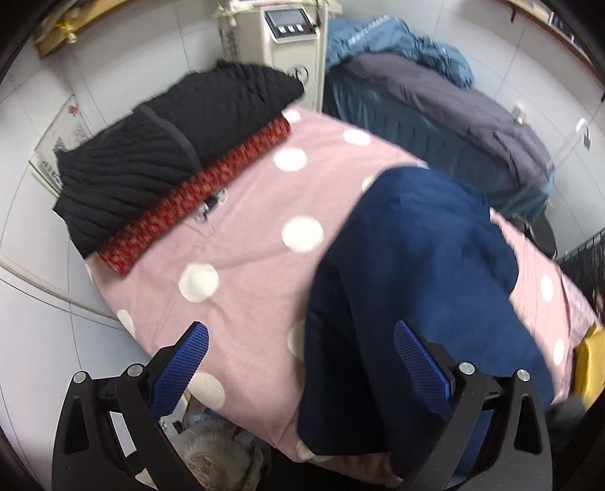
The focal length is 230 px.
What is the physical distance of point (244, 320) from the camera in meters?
0.36

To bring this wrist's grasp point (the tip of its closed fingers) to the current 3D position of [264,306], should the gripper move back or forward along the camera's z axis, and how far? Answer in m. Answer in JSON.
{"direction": "forward", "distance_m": 0.246}

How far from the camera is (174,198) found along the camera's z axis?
1.264 ft

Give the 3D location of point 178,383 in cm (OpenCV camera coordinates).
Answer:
(-5.0, 5.3, 7.5)

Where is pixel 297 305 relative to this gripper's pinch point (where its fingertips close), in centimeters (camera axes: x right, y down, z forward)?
(-0.6, 4.9, 24.8)

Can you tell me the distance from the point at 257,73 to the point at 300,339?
554 millimetres

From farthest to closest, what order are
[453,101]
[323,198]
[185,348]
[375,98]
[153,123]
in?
1. [375,98]
2. [453,101]
3. [323,198]
4. [153,123]
5. [185,348]

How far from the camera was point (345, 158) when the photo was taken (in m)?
0.53

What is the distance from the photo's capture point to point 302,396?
315 mm

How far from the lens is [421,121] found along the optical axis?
893 millimetres

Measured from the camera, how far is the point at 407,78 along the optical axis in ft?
2.81

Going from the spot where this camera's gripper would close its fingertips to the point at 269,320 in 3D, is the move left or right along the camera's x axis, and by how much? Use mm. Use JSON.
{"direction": "left", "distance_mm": 51}

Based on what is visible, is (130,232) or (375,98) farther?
(375,98)

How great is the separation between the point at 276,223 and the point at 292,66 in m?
0.92

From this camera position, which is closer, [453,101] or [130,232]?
[130,232]

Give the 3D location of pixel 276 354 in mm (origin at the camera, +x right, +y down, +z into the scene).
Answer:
(-39, 158, 343)

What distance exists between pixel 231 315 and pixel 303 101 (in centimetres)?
117.1

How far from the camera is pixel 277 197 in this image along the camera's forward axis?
47.2 cm

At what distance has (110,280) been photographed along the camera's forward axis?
379 mm

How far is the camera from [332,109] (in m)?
1.42

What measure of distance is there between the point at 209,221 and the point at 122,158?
0.725ft

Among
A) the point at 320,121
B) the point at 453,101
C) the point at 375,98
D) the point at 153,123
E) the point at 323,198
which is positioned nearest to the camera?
the point at 153,123

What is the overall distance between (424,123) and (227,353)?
1208 millimetres

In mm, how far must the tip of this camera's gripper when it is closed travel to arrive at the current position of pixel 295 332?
246

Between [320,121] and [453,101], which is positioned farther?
[453,101]

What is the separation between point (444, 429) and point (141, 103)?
2.063 ft

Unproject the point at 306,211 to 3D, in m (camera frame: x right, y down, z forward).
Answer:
(0.011, -0.085, 0.458)
